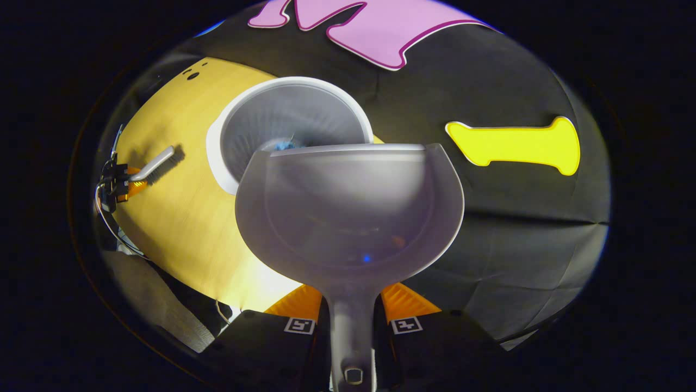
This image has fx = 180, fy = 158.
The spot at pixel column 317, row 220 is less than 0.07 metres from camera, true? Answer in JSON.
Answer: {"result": false}
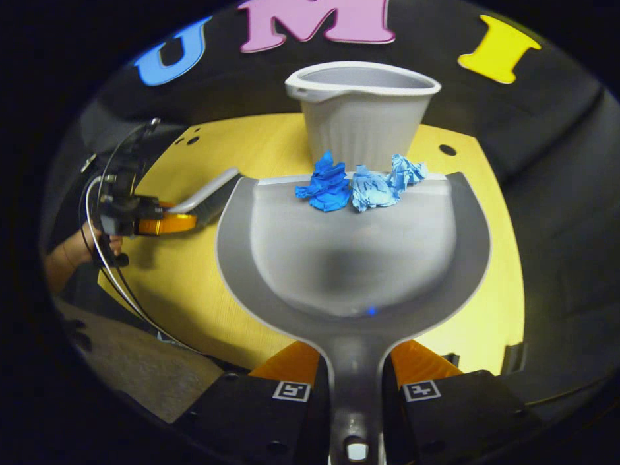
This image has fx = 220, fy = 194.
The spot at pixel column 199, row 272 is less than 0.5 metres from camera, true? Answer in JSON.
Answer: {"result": true}
